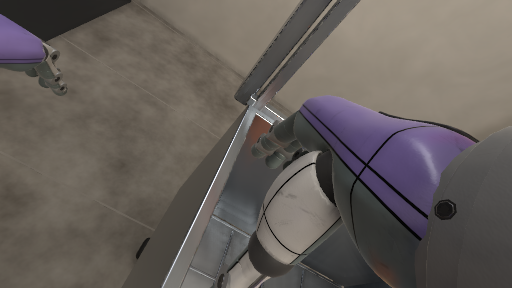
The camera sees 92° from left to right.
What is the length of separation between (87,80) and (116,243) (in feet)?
2.944

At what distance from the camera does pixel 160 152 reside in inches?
54.20

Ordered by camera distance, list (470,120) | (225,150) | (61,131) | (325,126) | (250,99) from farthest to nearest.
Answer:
1. (470,120)
2. (61,131)
3. (250,99)
4. (225,150)
5. (325,126)

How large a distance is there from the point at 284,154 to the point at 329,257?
26.20 inches

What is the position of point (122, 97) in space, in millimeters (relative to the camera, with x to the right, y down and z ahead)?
(-768, -267, 1426)

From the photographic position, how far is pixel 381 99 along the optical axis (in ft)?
6.459

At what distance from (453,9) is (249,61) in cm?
135.6

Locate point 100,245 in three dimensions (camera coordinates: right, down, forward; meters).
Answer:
(-0.641, 0.418, 1.021)

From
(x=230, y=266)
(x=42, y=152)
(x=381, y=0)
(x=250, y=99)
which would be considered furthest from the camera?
(x=381, y=0)

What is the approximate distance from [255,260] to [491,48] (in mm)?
2164

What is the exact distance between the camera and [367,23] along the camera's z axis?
1635 mm

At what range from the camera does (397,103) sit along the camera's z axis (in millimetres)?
1957

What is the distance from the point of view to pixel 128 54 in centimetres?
161.0

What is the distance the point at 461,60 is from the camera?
1.639m

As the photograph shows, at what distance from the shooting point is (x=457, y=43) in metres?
1.580

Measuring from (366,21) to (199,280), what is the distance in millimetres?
1753

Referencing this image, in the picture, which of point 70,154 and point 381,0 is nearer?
point 70,154

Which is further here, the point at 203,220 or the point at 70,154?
the point at 70,154

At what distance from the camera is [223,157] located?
0.357 m

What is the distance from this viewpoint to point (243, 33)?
1.895 m

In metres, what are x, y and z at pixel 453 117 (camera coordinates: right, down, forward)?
(1.526, -0.205, 1.917)

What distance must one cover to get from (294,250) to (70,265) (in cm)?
118.7

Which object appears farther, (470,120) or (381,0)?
(470,120)
